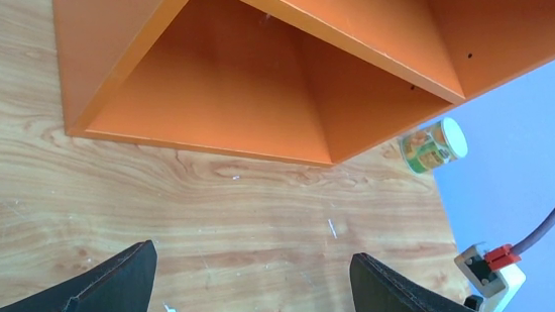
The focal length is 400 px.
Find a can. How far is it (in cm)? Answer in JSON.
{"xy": [434, 145], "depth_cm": 67.2}
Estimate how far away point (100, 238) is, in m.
0.301
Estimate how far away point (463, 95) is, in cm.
40.2
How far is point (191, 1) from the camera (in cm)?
44.5
